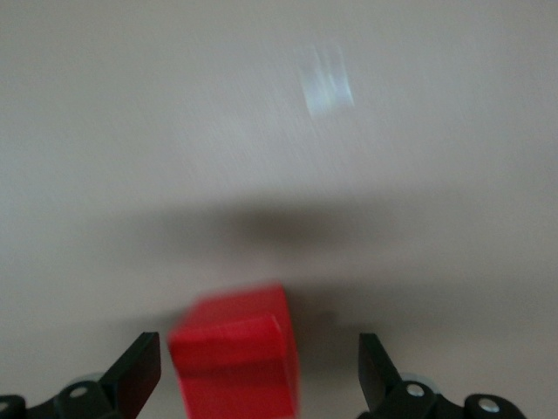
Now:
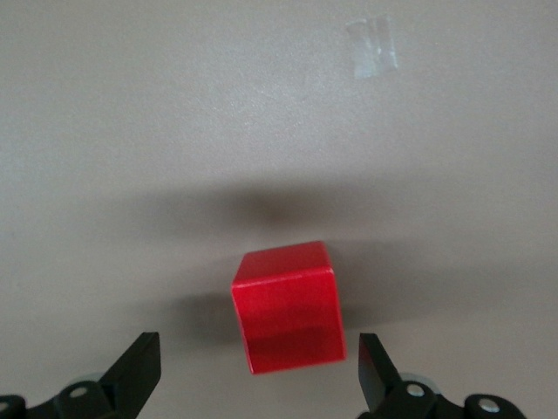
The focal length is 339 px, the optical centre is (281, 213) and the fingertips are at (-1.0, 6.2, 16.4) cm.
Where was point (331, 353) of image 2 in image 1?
[278, 410]
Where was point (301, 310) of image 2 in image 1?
[244, 362]
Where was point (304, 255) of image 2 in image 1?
[256, 300]
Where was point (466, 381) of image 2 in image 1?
out of view
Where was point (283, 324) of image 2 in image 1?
[224, 377]
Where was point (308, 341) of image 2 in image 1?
[252, 396]
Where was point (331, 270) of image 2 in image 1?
[276, 319]
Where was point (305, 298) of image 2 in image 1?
[249, 349]
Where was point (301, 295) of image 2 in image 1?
[244, 346]
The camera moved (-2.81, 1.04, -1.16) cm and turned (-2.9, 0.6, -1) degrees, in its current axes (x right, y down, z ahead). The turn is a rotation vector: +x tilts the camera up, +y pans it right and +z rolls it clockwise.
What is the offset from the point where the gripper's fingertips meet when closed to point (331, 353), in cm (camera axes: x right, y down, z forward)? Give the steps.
In image 1: (278, 410)
Lens distortion: small
Corrected for the turn = (278, 410) rotated by (2.9, -0.6, 1) degrees = (271, 388)
Parallax in x = 271 - 331 = -60 px
Pixels from centre = 271 - 281 = -10 px
Depth = (focal length * move right - pixels from centre * move ahead) / parallax = (339 * (-2.81) - (-10) * (-1.16)) / (-60) = (-952.59 - 11.6) / (-60) = -964.19 / (-60) = 16.1 cm
Right of the camera = (x - centre x) * depth / focal length = (331 - 281) * 16.1 / 339 = 2.4 cm
Down from the camera = (y - centre y) * depth / focal length = (353 - 213) * 16.1 / 339 = 6.6 cm
Offset = (right, down, depth) - fingertips = (2.4, 6.6, 16.1) - (-1.0, 6.2, 16.4) = (3.4, 0.4, -0.3) cm
Would closing now pinch that exact spot? maybe
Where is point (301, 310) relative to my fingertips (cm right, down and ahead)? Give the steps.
In image 1: (244, 362)
Lens distortion: small
Corrected for the turn = (244, 362) rotated by (2.9, -0.6, 1) degrees = (239, 341)
Parallax in x = 239 - 301 = -62 px
Pixels from centre = 239 - 281 = -42 px
Depth = (focal length * move right - pixels from centre * move ahead) / parallax = (339 * (-2.81) - (-42) * (-1.16)) / (-62) = (-952.59 - 48.72) / (-62) = -1001.31 / (-62) = 16.2 cm
Right of the camera = (x - centre x) * depth / focal length = (301 - 281) * 16.2 / 339 = 1.0 cm
Down from the camera = (y - centre y) * depth / focal length = (310 - 213) * 16.2 / 339 = 4.6 cm
Offset = (right, down, depth) - fingertips = (1.0, 4.6, 16.2) - (-1.0, 6.2, 16.4) = (2.0, -1.6, -0.2) cm
Would closing now pinch that exact spot? maybe
